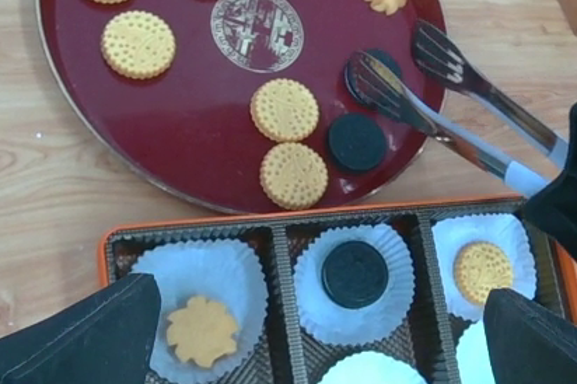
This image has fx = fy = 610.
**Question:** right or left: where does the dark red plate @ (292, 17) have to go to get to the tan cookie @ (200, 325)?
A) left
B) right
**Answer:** A

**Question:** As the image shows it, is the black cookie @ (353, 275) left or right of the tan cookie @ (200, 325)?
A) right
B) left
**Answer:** A

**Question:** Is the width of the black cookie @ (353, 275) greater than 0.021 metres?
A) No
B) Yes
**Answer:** B

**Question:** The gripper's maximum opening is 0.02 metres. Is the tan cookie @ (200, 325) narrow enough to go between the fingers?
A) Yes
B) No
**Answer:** B

